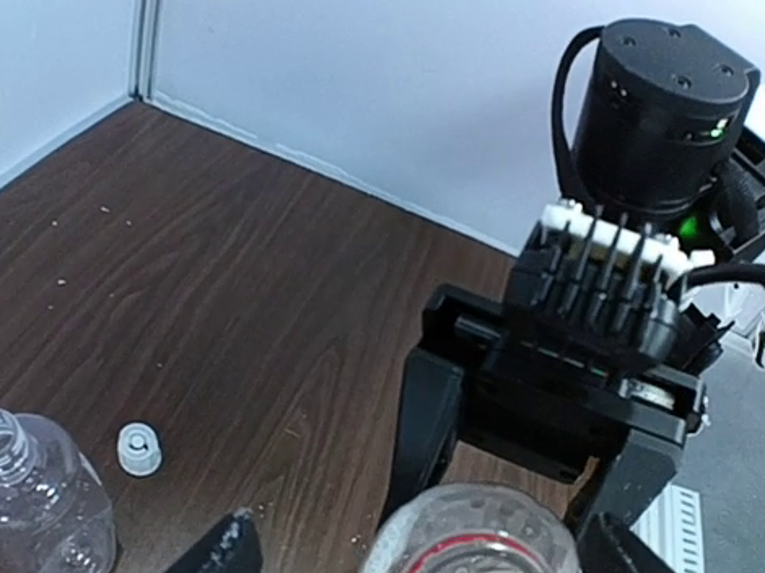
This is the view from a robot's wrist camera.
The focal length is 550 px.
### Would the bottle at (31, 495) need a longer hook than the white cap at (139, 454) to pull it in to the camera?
No

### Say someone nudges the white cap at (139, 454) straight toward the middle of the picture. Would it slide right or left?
Right

